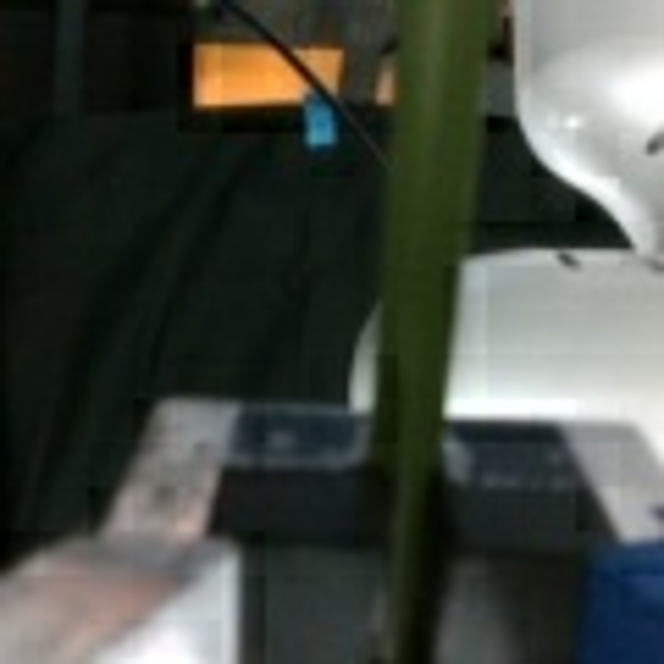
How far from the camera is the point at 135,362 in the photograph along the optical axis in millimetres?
1052

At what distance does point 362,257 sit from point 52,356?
409mm

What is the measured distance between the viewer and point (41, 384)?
104.1 cm

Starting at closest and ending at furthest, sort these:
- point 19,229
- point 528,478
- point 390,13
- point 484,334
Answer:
1. point 528,478
2. point 484,334
3. point 19,229
4. point 390,13

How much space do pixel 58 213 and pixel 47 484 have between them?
13.35 inches

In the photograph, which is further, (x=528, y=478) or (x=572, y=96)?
(x=572, y=96)

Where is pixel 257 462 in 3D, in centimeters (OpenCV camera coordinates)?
(-0.8, 0.8, 6.5)

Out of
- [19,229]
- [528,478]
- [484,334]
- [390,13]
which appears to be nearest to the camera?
[528,478]

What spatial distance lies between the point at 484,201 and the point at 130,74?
1300 millimetres

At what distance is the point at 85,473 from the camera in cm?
102.9

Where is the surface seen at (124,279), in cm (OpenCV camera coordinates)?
(-29.7, -10.0, 106.6)

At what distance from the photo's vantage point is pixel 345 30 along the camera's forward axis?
7.147 feet

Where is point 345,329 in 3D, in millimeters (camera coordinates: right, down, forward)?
(-17, -37, 1080)

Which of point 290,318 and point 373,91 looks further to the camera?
point 373,91

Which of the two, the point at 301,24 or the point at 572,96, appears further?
the point at 301,24

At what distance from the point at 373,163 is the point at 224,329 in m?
0.296

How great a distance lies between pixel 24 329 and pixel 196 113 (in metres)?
0.353

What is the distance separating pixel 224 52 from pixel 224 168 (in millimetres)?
1243

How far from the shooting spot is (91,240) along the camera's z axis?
1068 mm

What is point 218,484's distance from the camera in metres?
0.062

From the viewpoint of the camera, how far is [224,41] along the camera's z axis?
2134mm

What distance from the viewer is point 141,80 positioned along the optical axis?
6.833 ft

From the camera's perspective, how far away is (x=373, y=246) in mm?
1101
